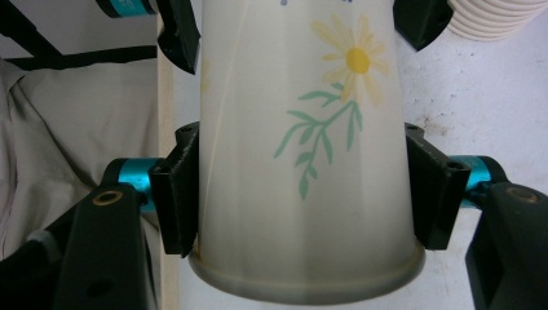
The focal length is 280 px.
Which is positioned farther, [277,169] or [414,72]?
[414,72]

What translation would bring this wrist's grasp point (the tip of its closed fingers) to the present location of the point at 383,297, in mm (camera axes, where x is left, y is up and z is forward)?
(-58, -80, 57)

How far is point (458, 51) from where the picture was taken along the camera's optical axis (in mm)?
202

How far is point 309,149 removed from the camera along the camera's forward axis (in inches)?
2.72

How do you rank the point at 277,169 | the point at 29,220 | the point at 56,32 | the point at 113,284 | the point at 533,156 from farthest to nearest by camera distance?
the point at 56,32, the point at 29,220, the point at 533,156, the point at 277,169, the point at 113,284

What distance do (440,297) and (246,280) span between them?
0.157 m

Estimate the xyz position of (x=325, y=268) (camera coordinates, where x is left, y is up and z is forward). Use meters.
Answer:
(-0.012, -0.027, 0.066)

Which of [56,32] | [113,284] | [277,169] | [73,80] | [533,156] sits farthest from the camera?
[56,32]

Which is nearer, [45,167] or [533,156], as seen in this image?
[533,156]

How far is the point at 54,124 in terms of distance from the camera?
1.092ft

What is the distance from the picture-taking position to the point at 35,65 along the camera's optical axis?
1.447 ft

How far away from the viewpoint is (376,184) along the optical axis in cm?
7.2

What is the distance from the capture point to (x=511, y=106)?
0.629 feet

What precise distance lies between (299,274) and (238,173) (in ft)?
0.094

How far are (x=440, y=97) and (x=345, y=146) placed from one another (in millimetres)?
163

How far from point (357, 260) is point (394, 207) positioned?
1.7cm

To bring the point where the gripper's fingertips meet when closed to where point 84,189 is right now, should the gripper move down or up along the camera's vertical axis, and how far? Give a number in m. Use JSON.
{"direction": "down", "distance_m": 0.033}

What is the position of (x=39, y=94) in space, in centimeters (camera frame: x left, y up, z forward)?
(28.6, 7.3, 34.1)

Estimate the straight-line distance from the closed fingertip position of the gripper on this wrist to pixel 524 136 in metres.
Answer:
0.177

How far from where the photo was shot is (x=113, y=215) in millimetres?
64

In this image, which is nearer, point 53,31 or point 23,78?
point 23,78

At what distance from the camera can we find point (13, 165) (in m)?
0.298

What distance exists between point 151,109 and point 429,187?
1.075 ft

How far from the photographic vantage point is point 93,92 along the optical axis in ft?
1.131

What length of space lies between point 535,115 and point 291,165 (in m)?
0.214

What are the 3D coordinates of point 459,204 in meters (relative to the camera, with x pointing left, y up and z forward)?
(-0.050, -0.013, 0.075)

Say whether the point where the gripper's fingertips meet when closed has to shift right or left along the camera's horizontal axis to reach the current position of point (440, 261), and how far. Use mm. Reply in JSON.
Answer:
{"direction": "right", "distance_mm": 94}
